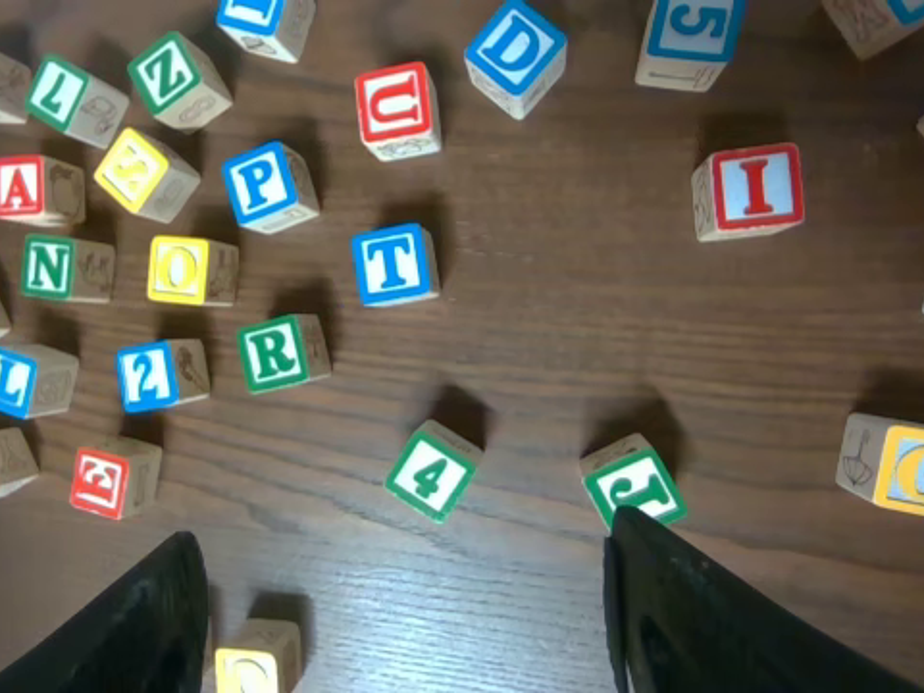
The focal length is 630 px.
(1) What's the camera's distance to the yellow block seen at (x=131, y=170)? Answer in cm. Round it.
Solution: Maybe 29 centimeters.
(2) Determine the physical width of the yellow cube seen at (x=195, y=262). Answer in cm. Round it.
Solution: It's about 4 centimeters across.
(3) depth from camera for the yellow cube seen at (x=195, y=262)
Answer in cm. Round it.
Solution: Close to 28 centimeters.
